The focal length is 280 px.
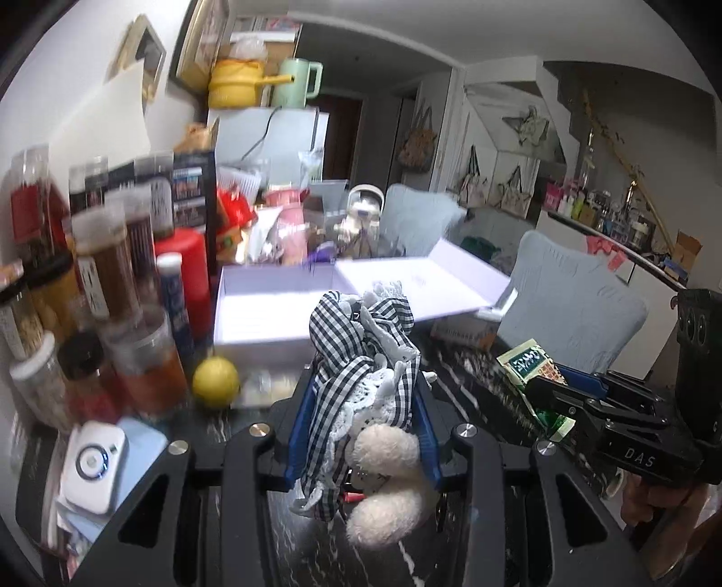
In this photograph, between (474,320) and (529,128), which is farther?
(529,128)

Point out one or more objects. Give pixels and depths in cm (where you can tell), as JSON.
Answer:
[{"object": "lemon", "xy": [215, 382], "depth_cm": 25.7}, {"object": "sachet", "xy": [528, 366], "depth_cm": 17.0}, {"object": "white-and-blue gadget", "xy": [93, 465]}, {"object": "black marble table", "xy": [474, 398], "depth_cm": 35.9}, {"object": "open lilac box", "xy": [253, 316], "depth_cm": 43.9}, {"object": "soft toy", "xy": [361, 375], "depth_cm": 9.7}]

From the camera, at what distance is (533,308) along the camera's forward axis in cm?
65.9

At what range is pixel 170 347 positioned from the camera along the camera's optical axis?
23.9 centimetres

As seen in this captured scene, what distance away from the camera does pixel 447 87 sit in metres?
1.64

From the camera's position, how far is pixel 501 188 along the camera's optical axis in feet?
7.23

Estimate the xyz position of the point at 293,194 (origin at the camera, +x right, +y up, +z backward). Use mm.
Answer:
(-148, 250, -579)

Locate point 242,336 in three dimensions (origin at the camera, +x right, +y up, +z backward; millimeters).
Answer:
(-175, -47, -389)

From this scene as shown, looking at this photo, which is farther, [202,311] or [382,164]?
[382,164]

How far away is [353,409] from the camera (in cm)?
8.9

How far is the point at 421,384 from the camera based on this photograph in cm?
10.2

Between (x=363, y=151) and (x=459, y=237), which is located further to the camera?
(x=363, y=151)

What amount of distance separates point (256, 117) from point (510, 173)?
2319 mm

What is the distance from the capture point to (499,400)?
0.36 m

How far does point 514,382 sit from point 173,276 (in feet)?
1.15

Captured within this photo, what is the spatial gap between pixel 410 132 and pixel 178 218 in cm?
246.2

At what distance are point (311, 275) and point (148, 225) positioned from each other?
1.098 ft

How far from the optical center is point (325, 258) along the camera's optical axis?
546 mm
